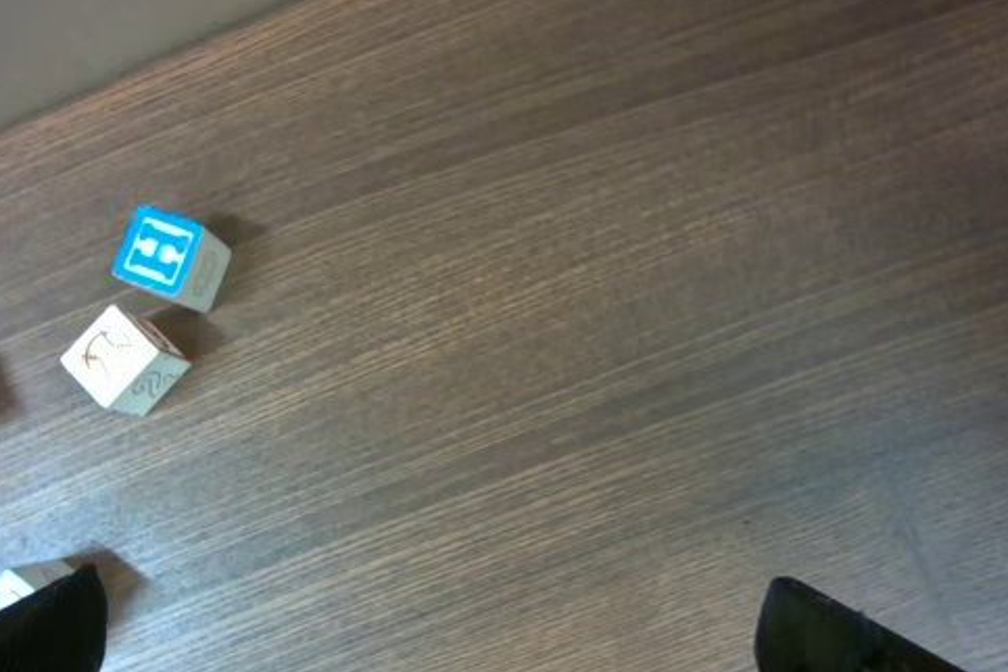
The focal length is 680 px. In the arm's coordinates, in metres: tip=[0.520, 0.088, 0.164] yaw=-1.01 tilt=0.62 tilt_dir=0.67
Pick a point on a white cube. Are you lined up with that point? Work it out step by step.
White cube: pixel (120, 360)
Going straight down, the gripper lands at: (468, 532)
Offset right in the picture ~ -0.132 m
Offset up in the picture ~ 0.064 m
Picture right, in the arm's axes = (cos(yaw), sin(yaw)) = (cos(-1.01), sin(-1.01)) = (0.532, -0.847)
Picture up, in the arm's axes = (-sin(yaw), cos(yaw)) = (0.847, 0.532)
Move = offset right * picture right + offset up * picture up = -0.132 * (0.532, -0.847) + 0.064 * (0.847, 0.532) = (-0.016, 0.146) m
Goal = tip + move = (0.520, 0.088) + (-0.016, 0.146) = (0.504, 0.234) m
Distance to move = sqrt((-0.016)**2 + 0.146**2) = 0.147 m
Lined up (within 0.02 m)? 0.147 >= 0.02, so no
